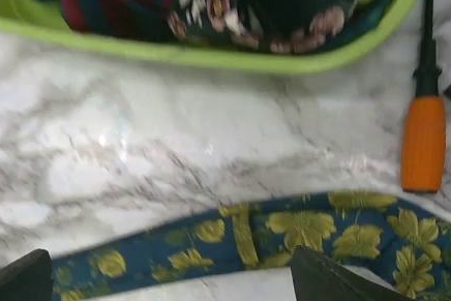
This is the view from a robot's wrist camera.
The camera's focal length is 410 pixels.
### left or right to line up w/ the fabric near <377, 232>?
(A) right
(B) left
(A)

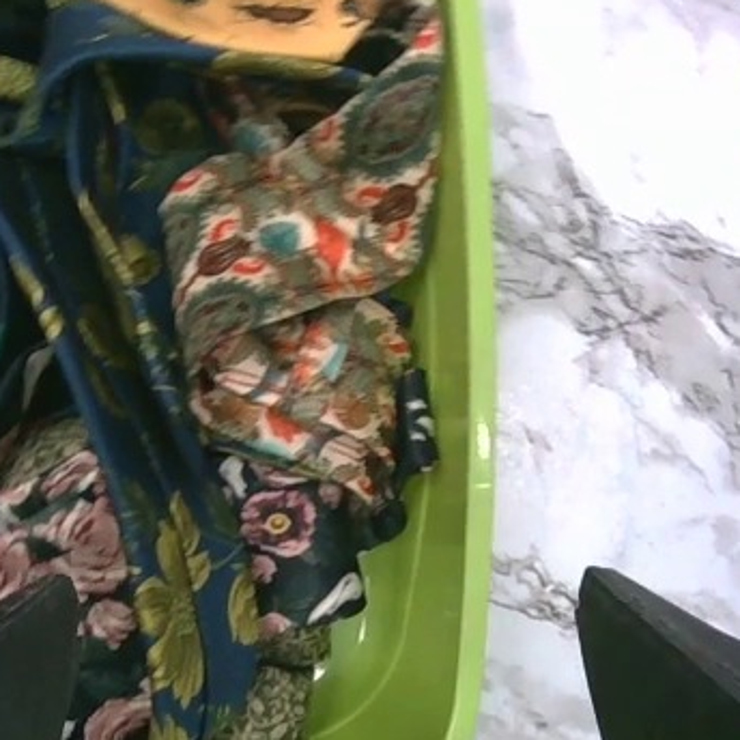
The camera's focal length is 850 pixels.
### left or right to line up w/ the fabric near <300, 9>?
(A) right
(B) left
(B)

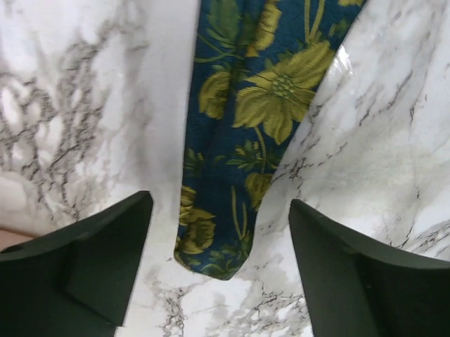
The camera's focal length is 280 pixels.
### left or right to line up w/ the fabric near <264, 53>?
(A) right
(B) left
(A)

